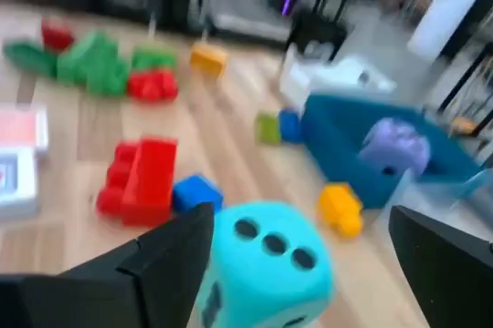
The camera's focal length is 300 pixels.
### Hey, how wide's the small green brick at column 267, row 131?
3.6 cm.

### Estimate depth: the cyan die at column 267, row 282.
17.6 cm.

